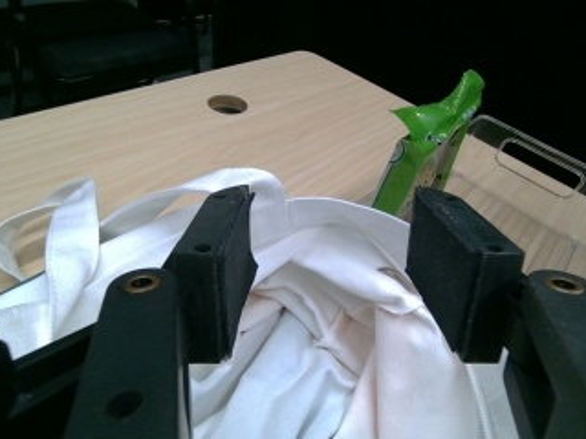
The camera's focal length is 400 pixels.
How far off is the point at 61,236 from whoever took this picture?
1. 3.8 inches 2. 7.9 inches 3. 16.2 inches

2.

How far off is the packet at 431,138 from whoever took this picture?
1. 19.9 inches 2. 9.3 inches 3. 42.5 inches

2.

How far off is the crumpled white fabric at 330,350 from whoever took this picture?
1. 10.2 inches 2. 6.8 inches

1.

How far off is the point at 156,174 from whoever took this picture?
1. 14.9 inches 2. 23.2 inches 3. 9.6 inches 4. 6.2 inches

1.

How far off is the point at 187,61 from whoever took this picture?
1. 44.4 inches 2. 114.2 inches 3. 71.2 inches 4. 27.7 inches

1.

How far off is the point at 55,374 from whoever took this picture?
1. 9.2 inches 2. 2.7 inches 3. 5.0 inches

2.

